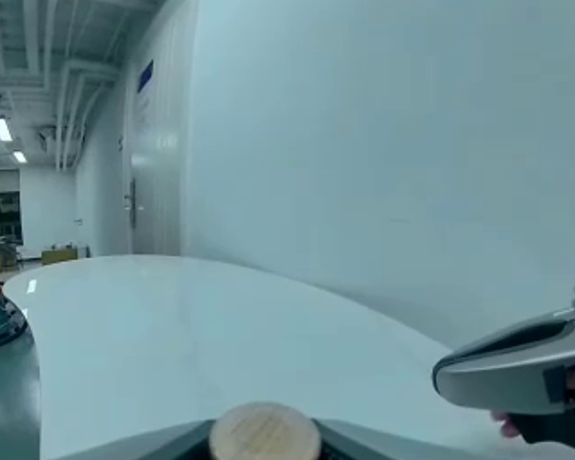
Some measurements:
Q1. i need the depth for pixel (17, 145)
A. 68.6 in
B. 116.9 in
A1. B

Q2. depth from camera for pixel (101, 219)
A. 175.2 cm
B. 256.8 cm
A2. B

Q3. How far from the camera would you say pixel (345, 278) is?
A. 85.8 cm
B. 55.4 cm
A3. B

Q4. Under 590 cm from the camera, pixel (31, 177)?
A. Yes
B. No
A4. A

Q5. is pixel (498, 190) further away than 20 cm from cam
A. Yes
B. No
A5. A

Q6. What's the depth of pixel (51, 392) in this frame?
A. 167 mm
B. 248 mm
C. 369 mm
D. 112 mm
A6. A

